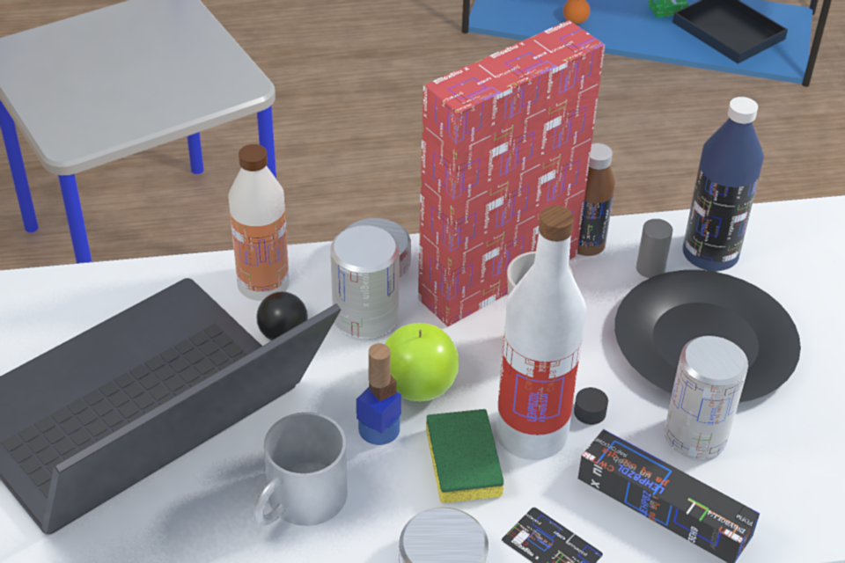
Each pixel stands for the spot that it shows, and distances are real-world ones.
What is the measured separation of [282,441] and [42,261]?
5.344 feet

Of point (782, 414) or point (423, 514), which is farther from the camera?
point (782, 414)

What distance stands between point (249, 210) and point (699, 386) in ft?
1.66

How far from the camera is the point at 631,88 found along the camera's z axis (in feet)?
10.96

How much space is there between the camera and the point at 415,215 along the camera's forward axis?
9.836 feet

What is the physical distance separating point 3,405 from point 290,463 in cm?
31.1

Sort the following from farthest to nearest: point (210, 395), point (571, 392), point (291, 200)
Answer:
point (291, 200) → point (571, 392) → point (210, 395)

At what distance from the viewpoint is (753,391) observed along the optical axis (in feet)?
4.91

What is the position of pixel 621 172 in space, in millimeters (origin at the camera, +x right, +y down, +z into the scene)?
(443, -241, 3115)

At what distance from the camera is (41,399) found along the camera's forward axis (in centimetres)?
146.9

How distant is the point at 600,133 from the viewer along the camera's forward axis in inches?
126.57

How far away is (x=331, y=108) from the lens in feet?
10.70

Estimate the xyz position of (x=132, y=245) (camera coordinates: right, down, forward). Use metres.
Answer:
(-0.602, -0.074, 2.913)

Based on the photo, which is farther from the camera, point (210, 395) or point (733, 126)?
point (733, 126)

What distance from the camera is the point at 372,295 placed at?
1506 mm

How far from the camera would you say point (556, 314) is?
1.30 m

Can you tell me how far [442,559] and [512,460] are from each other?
0.549 feet
